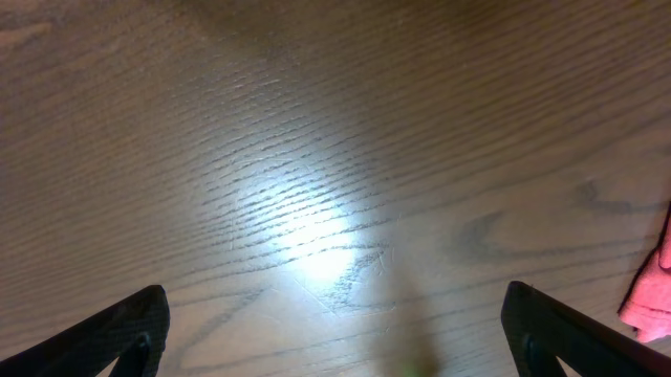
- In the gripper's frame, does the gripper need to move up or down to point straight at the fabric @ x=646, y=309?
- It's down in the gripper's frame.
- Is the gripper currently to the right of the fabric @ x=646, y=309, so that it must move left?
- no
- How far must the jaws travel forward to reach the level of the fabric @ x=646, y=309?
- 11.3 centimeters along the approach axis.
